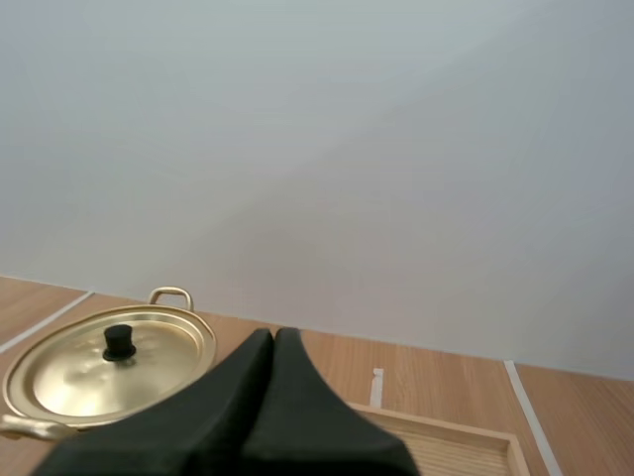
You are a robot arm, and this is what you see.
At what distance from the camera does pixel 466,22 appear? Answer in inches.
14.8 inches

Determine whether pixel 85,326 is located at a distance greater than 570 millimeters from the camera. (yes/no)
no

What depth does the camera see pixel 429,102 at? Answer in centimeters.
40.8 centimeters

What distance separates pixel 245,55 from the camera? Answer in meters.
0.428 meters

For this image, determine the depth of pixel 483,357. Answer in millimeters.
496 millimeters

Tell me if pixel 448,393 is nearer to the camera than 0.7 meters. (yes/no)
yes

